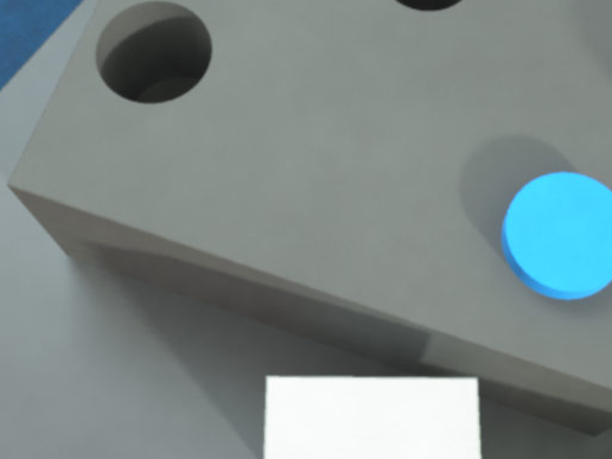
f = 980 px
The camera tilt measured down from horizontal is 71°.
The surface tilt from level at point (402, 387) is 0°.
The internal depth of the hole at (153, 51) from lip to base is 5.6 cm.
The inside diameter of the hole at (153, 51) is 3.9 cm.
